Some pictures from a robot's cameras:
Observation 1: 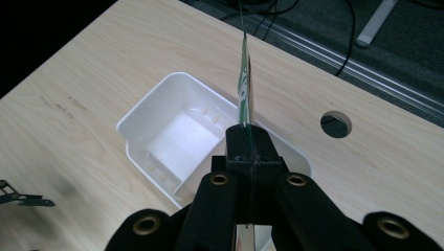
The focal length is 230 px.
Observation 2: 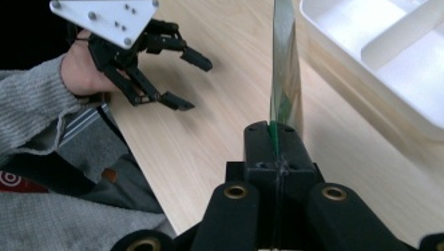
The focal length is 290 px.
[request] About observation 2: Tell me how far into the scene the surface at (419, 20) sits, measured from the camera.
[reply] It's about 0.291 meters away.
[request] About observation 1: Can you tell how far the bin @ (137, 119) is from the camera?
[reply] Its depth is about 0.321 meters.
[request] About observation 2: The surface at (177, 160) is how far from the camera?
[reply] Depth: 0.376 meters.
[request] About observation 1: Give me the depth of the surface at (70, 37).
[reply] Estimated at 0.534 meters.
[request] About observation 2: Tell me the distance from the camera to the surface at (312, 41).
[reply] Depth: 0.377 meters.
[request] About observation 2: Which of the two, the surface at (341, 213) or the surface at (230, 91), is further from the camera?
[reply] The surface at (230, 91), I'd say.
